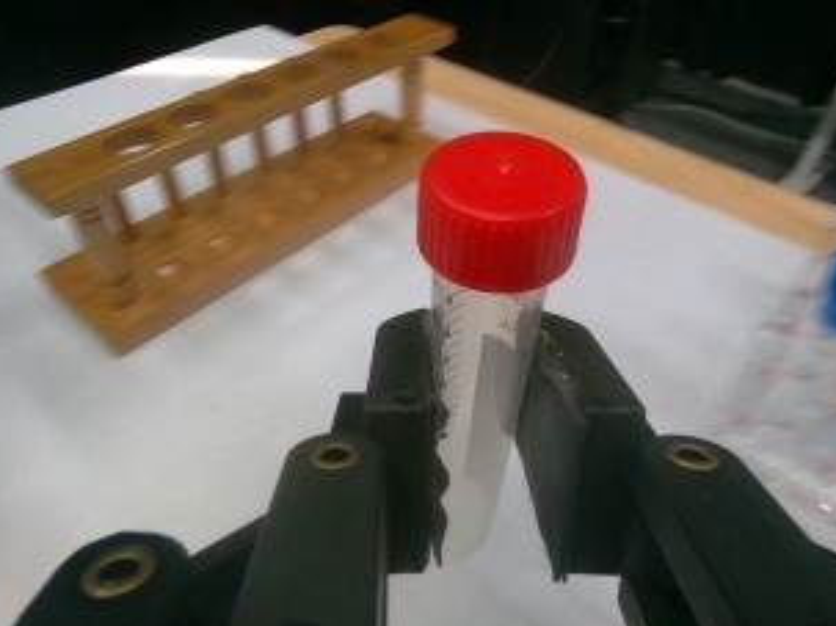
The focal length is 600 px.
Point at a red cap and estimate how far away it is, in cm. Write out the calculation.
Pixel: (503, 180)
Endpoints: (421, 207), (581, 216)
Size in pixels = √((581 - 421)² + (216 - 207)²) = 160 px
Real size ≈ 1.6 cm
Distance = focal length · real size / size in pixels = 600 · 1.6 / 160 = 6.0 cm
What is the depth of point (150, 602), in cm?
5.4
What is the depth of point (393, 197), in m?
0.374
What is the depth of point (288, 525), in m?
0.060
